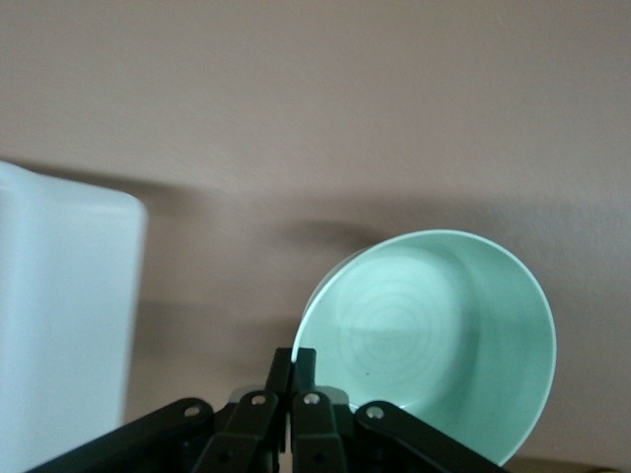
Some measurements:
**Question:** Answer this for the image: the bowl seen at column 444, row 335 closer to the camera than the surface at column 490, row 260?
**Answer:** No

